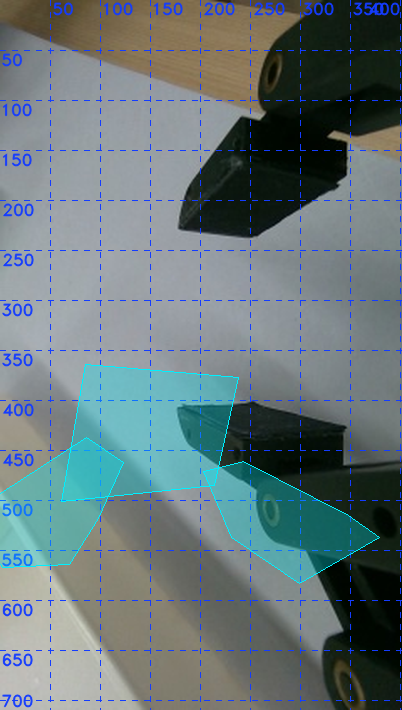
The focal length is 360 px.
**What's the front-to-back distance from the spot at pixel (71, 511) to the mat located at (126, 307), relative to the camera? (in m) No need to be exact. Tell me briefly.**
by 0.04 metres

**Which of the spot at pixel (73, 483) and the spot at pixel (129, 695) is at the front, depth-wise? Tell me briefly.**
The spot at pixel (129, 695) is the nearer one.

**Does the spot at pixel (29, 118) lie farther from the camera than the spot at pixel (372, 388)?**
Yes

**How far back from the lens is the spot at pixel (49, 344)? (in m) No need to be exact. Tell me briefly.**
Depth: 0.18 metres.

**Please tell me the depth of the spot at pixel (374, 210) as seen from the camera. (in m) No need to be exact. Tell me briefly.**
About 0.14 metres.

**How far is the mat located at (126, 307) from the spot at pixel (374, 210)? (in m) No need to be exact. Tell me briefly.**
Roughly 0.11 metres.

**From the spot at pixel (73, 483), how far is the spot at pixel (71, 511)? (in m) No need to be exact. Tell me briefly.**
My estimate is 0.02 metres.

